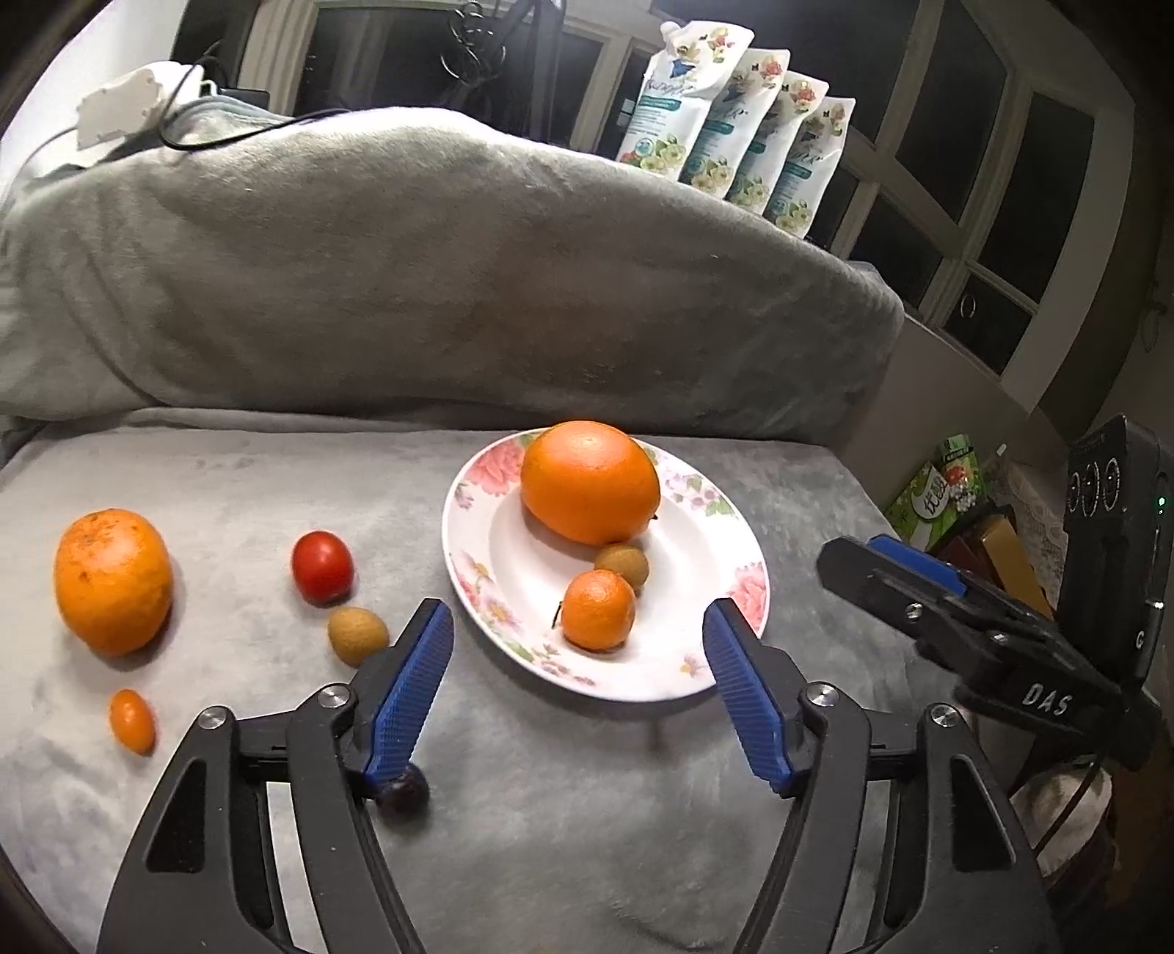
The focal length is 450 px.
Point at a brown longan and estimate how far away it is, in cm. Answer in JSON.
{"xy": [622, 566], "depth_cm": 22.3}
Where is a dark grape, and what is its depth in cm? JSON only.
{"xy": [402, 793], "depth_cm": 12.6}
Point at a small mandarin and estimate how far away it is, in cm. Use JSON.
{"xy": [599, 610], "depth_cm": 19.3}
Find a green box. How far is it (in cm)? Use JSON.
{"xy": [936, 492], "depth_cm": 59.6}
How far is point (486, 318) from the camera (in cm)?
25.7
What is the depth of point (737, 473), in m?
0.363
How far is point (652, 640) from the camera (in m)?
0.219
